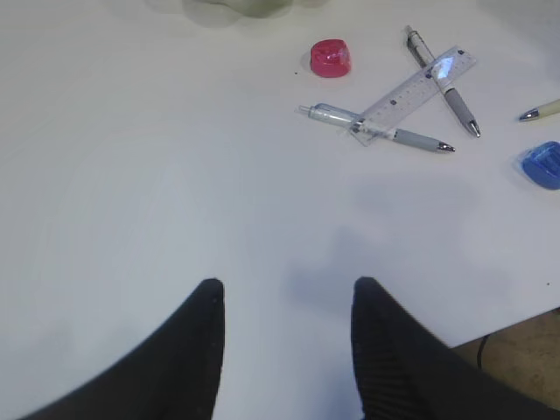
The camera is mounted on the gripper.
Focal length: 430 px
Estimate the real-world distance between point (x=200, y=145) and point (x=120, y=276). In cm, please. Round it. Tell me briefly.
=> From point (x=200, y=145) to point (x=120, y=276) it is 14 cm.
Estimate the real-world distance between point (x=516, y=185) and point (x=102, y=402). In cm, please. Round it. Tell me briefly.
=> From point (x=516, y=185) to point (x=102, y=402) it is 40 cm.
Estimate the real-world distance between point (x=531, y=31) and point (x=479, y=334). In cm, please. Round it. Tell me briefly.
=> From point (x=531, y=31) to point (x=479, y=334) it is 34 cm.
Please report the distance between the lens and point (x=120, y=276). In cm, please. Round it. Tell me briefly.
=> Along the camera's viewing axis, point (x=120, y=276) is 35 cm out.
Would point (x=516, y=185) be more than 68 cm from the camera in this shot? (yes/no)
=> no
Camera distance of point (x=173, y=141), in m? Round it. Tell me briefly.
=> The distance from the camera to point (x=173, y=141) is 0.41 m.
